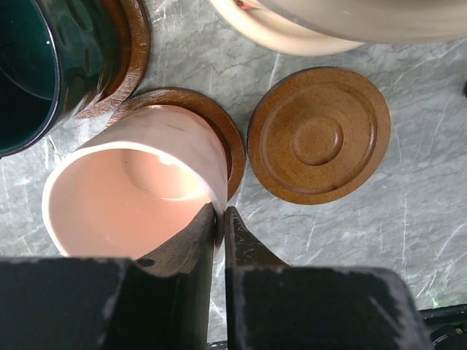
Compared to the brown saucer located at (319,130), is the mug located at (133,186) more to the left or to the right in this photo? Left
As seen in the frame, should the mug be carried up or down to reach the brown saucer located at (319,130)? Up
Based on the photo, is the brown saucer located at (319,130) narrow enough to grip with fingers that open to 1.7 inches? No
